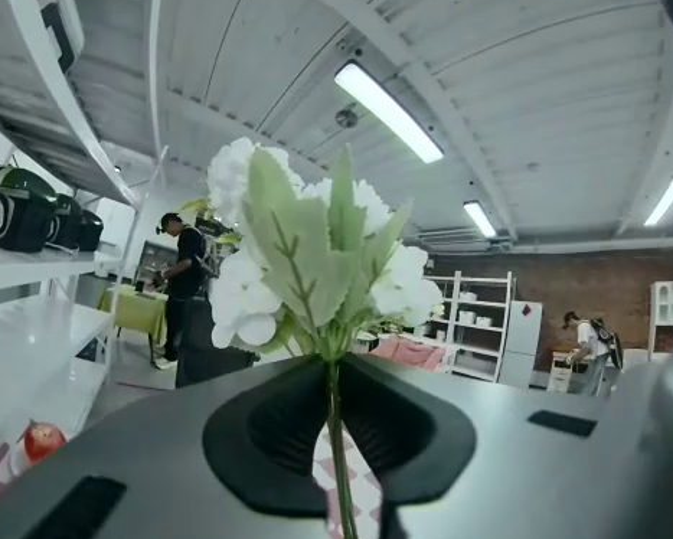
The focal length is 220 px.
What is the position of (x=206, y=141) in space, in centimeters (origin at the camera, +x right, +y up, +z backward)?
(-193.9, 187.5, -261.3)

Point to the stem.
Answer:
(339, 466)

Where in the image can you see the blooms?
(247,301)

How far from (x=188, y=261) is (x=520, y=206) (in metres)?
4.520

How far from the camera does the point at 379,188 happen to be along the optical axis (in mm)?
3289

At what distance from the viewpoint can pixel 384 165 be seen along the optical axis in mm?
2644

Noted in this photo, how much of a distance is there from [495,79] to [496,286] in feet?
12.202

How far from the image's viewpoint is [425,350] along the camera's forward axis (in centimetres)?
187.0

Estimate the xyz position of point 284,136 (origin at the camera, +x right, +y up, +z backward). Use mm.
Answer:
(-647, 1661, -2378)

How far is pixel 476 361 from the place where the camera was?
3783mm

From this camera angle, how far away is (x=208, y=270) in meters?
1.944

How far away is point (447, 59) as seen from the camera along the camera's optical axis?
107.0 cm

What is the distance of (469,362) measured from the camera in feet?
12.745

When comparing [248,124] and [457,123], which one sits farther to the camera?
[248,124]

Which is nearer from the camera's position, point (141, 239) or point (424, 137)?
point (424, 137)

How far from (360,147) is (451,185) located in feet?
4.654

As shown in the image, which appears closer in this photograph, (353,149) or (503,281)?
(353,149)

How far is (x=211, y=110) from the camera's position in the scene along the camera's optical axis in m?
1.933

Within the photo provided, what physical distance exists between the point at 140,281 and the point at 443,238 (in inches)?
208.43
